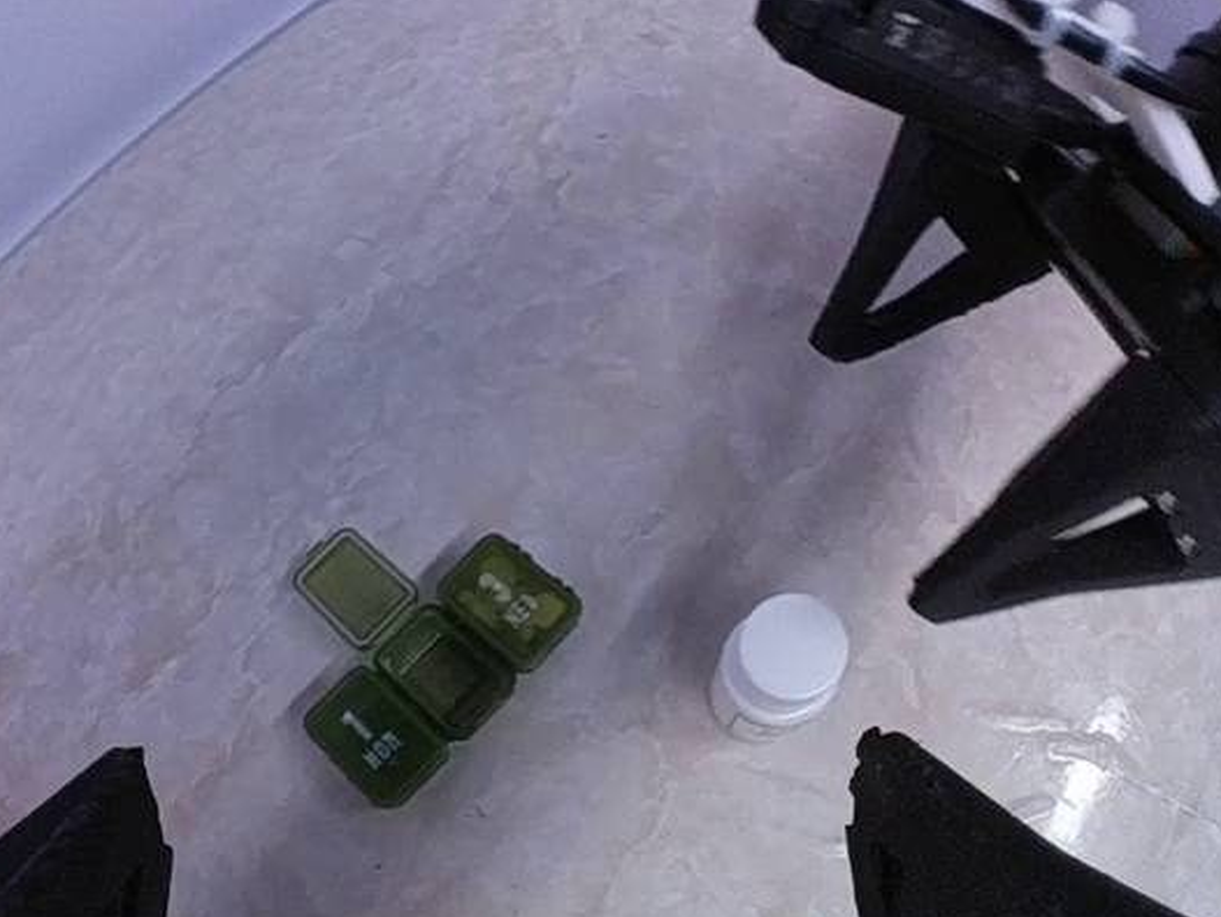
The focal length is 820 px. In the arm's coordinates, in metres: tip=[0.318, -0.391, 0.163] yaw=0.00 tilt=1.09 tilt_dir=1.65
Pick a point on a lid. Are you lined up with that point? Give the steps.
Lid: pixel (349, 581)
Spot straight below the gripper: (585, 858)
Error right in the picture: about -0.072 m
Error up in the picture: about 0.091 m
Picture right, in the arm's axes = (cos(yaw), sin(yaw)) = (cos(0.00), sin(0.00)) = (1.000, 0.000)
Picture up, in the arm's axes = (-sin(yaw), cos(yaw)) = (0.000, 1.000)
Move = error right * picture right + error up * picture up = -0.072 * (1.000, 0.000) + 0.091 * (0.000, 1.000) = (-0.072, 0.091) m
Goal = tip + move = (0.318, -0.391) + (-0.072, 0.091) = (0.246, -0.300) m
Distance to move = sqrt((-0.072)^2 + 0.091^2) = 0.116 m
Lined up (within 0.02 m)? 0.116 >= 0.02, so no
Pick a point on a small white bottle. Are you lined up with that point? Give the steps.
Small white bottle: pixel (783, 658)
Spot straight below the gripper: (585, 858)
Error right in the picture: about 0.056 m
Error up in the picture: about 0.041 m
Picture right, in the arm's axes = (cos(yaw), sin(yaw)) = (cos(0.00), sin(0.00)) = (1.000, 0.000)
Picture up, in the arm's axes = (-sin(yaw), cos(yaw)) = (0.000, 1.000)
Move = error right * picture right + error up * picture up = 0.056 * (1.000, 0.000) + 0.041 * (0.000, 1.000) = (0.056, 0.041) m
Goal = tip + move = (0.318, -0.391) + (0.056, 0.041) = (0.374, -0.350) m
Distance to move = sqrt(0.056^2 + 0.041^2) = 0.069 m
Lined up (within 0.02 m)? 0.069 >= 0.02, so no
